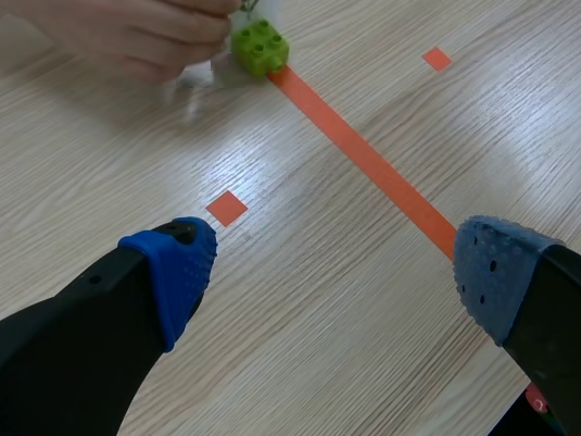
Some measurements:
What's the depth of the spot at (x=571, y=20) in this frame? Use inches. Around 14.5 in.
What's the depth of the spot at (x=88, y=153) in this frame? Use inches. Around 11.6 in.
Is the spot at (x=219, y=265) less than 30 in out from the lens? Yep.
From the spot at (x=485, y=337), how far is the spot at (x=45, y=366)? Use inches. Around 10.1 in.
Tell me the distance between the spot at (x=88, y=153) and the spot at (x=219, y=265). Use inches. Around 4.8 in.
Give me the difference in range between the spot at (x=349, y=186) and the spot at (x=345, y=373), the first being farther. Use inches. Around 1.8 in.
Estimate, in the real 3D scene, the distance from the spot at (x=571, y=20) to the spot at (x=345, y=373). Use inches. Around 14.3 in.
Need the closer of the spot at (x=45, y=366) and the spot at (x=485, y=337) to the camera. The spot at (x=45, y=366).
